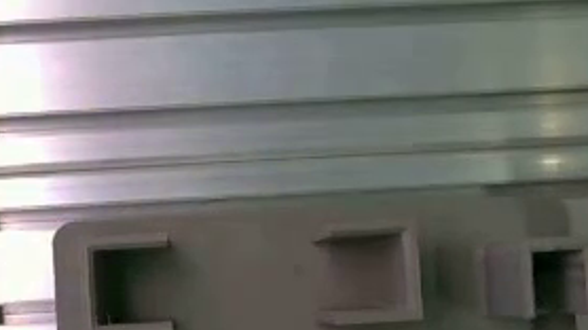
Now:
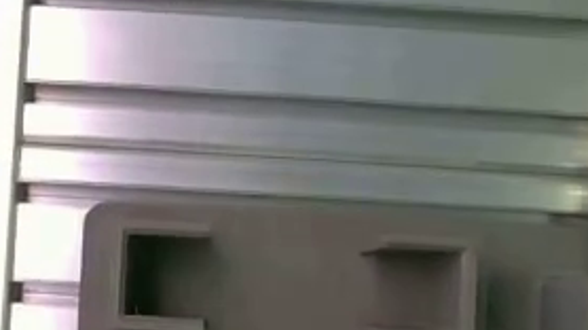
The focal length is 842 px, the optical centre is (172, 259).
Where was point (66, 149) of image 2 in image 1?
[30, 176]
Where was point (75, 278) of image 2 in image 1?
[51, 296]
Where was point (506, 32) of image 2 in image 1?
[426, 22]
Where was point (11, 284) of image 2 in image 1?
out of view
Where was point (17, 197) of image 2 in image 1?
out of view
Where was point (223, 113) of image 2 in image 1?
[171, 126]
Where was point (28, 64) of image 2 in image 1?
out of view
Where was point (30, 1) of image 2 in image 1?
out of view
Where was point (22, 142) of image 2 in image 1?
out of view
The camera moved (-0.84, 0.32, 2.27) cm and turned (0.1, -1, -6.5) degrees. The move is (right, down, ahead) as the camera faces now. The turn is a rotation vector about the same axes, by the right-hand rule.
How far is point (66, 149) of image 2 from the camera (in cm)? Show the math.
In image 1: (30, 176)
Lens distortion: small
Corrected for the turn = (30, 176) rotated by (-0.1, 1, 6.5) degrees = (55, 163)
Parallax in y = 163 - 149 = 14 px
Pixels from centre = 163 - 259 = -96 px
Depth = (focal length * move down - pixels from centre * move ahead) / parallax = (842 * 0.32 - (-96) * 2.27) / 14 = (269.44 - (-217.92)) / 14 = 487.36 / 14 = 34.8 cm
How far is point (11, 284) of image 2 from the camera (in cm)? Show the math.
In image 1: out of view, so can't triangulate
Depth ~ 34.0 cm
